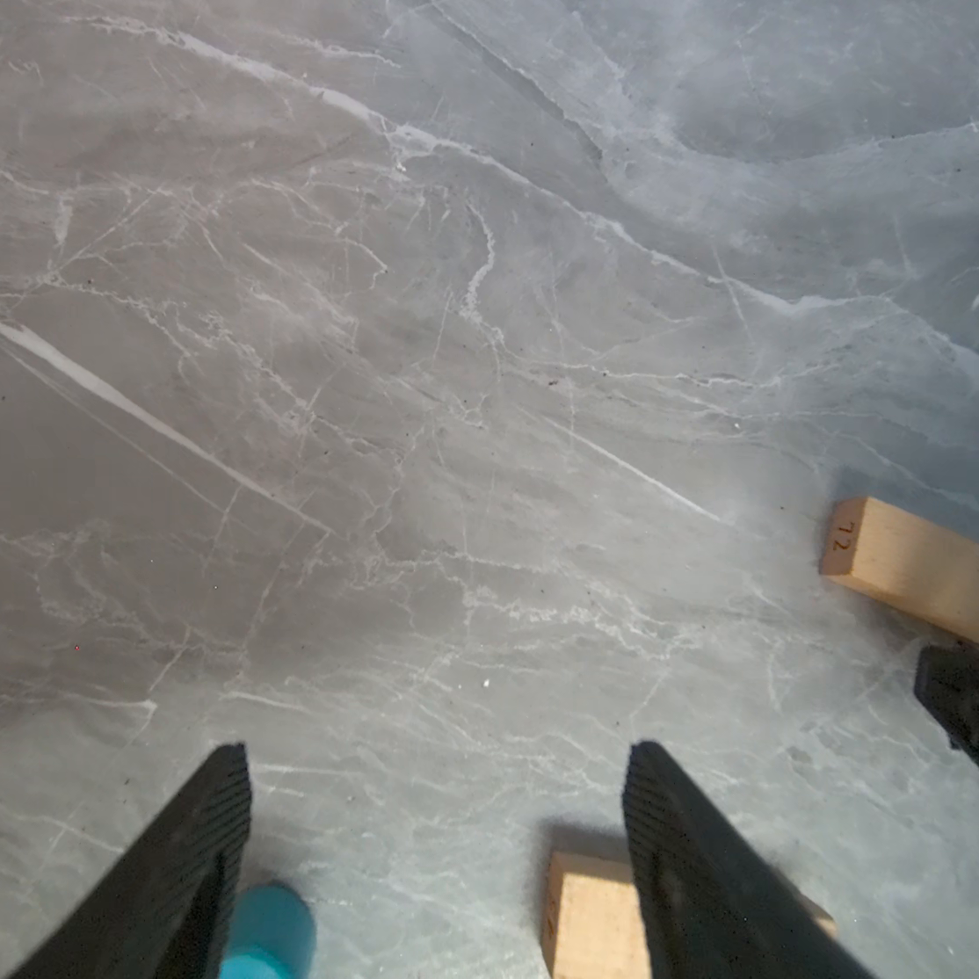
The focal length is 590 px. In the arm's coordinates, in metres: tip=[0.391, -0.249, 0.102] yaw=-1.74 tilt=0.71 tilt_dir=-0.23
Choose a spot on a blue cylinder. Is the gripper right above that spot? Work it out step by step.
Blue cylinder: at (270, 940)
Where the gripper would land: (418, 697)
Error right in the picture ≈ -0.036 m
Error up in the picture ≈ -0.049 m
Picture right, in the arm's axes = (cos(yaw), sin(yaw)) = (cos(-1.74), sin(-1.74)) = (-0.168, -0.986)
Picture up, in the arm's axes = (-sin(yaw), cos(yaw)) = (0.986, -0.168)
Move = error right × picture right + error up × picture up = -0.036 × (-0.168, -0.986) + (-0.049) × (0.986, -0.168) = (-0.042, 0.044) m
New position = tip + move = (0.391, -0.249) + (-0.042, 0.044) = (0.349, -0.205) m
Distance to move = √((-0.042)² + 0.044²) = 0.061 m
Lined up (within 0.02 m)? 0.061 ≥ 0.02, so no
